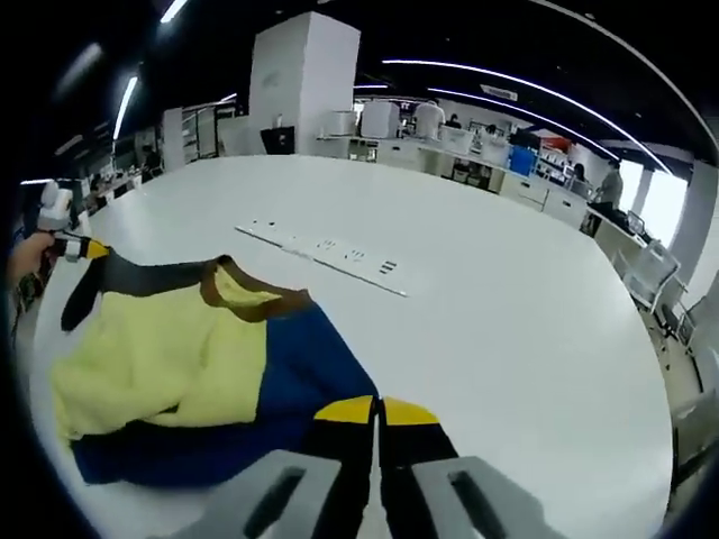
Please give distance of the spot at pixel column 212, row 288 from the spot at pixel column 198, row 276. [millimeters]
The spot at pixel column 212, row 288 and the spot at pixel column 198, row 276 sit about 41 millimetres from each other.
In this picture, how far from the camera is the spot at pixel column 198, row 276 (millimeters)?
From the lens, the spot at pixel column 198, row 276 is about 222 millimetres away.
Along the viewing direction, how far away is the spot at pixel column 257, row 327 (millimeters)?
The spot at pixel column 257, row 327 sits 177 millimetres from the camera.
